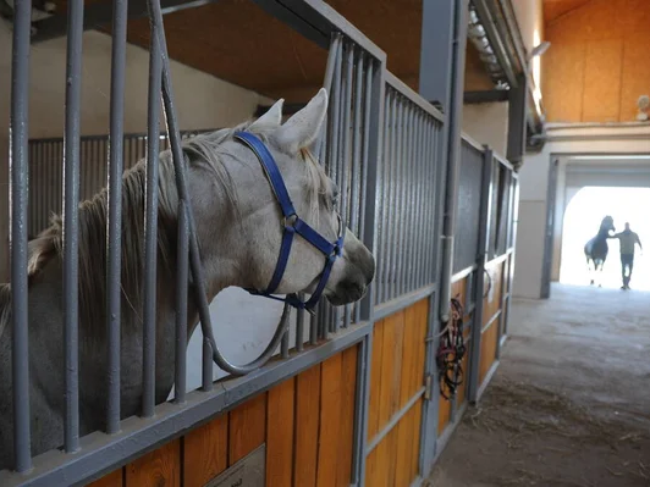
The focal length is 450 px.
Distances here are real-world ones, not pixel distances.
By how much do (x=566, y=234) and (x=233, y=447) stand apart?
56.6ft

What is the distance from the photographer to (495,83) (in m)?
5.65

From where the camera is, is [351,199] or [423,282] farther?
[423,282]

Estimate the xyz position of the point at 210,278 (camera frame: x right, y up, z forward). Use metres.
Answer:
(-0.26, -0.08, 1.02)

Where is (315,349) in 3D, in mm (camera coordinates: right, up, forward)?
(-27, -313, 1322)

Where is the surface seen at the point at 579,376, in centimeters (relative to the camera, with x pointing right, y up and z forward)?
(251, -131, 444)

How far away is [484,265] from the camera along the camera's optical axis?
366 centimetres

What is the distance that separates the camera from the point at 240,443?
1082 mm

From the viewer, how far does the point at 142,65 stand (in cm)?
431

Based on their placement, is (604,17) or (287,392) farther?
(604,17)

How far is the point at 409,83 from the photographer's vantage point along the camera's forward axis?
5951mm

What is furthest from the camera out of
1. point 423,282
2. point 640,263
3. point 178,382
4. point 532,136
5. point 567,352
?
point 640,263

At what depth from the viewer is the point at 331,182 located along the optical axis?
3.72ft

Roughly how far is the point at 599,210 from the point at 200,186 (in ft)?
64.6

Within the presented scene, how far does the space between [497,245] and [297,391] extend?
3.68 meters

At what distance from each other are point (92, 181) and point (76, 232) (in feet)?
12.1

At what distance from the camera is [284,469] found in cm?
127

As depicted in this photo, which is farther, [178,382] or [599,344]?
[599,344]

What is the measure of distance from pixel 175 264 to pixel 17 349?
0.36 m

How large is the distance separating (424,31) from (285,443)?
7.41 ft

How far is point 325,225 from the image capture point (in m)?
1.15

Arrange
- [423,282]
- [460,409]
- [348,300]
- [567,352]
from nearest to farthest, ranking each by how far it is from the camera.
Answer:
1. [348,300]
2. [423,282]
3. [460,409]
4. [567,352]

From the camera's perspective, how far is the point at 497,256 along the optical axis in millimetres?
4401
